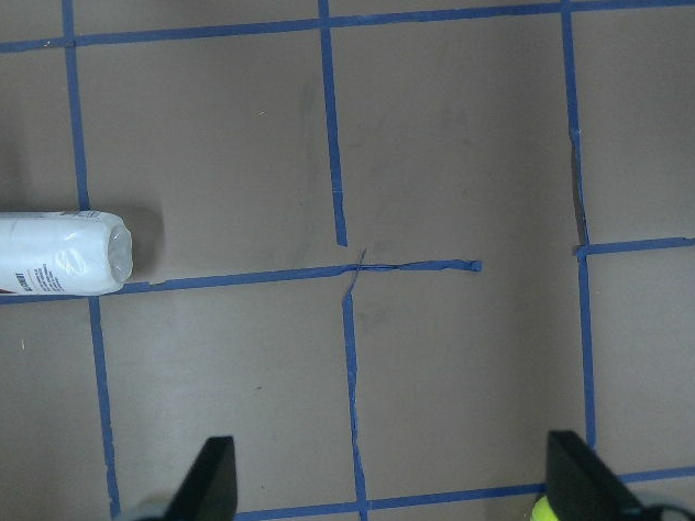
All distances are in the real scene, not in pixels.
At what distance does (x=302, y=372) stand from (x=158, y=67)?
0.33m

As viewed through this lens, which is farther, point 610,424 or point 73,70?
point 610,424

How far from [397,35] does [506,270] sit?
0.25 metres

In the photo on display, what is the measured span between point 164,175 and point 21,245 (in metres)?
0.14

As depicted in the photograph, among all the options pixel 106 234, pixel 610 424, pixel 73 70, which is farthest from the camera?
pixel 610 424

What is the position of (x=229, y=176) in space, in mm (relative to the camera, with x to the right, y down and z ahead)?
(-114, -82, 495)

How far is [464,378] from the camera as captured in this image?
1.682ft

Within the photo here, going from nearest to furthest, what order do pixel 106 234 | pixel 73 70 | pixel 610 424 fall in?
1. pixel 106 234
2. pixel 73 70
3. pixel 610 424

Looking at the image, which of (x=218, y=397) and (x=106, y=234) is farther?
(x=218, y=397)

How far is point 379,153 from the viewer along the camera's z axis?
0.50 m

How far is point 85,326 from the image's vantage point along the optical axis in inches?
19.55

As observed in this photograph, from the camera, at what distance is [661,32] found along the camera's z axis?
1.657ft

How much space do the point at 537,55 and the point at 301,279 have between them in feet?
1.05

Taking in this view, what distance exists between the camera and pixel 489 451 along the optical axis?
51.7 centimetres

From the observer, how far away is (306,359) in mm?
506

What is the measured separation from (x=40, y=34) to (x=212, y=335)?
0.33 m

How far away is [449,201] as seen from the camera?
0.50 meters

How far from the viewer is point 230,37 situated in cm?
49.0

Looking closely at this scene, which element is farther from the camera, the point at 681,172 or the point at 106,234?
the point at 681,172

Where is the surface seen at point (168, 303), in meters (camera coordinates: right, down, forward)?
(-0.174, 0.042, 0.499)

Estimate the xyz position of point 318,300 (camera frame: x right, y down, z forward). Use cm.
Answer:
(-2.9, 4.0, 50.4)

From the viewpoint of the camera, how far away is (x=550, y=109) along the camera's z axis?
504mm
